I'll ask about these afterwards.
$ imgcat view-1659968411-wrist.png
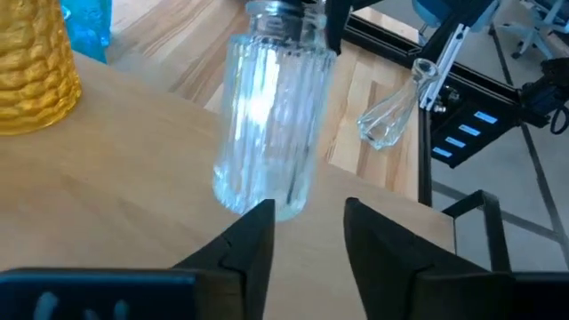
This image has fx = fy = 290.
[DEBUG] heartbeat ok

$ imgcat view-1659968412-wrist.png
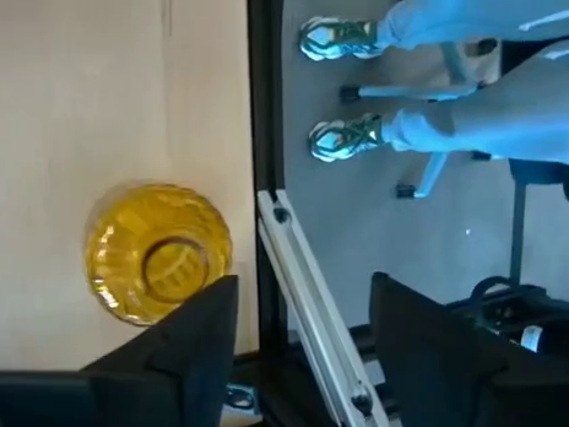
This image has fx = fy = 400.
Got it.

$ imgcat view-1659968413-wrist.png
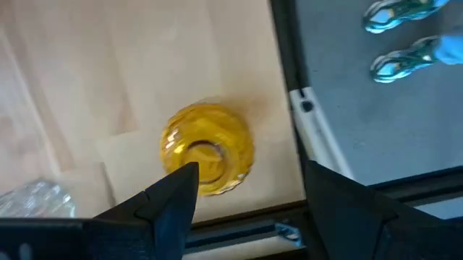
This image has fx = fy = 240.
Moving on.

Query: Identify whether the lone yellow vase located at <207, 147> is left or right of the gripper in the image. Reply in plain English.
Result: Compared with the jaws, the lone yellow vase located at <207, 147> is off to the left.
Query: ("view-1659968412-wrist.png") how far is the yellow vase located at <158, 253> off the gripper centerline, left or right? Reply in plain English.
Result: Centering the tool tip on the yellow vase located at <158, 253> calls for a sideways translation of 5.2 centimeters to the left.
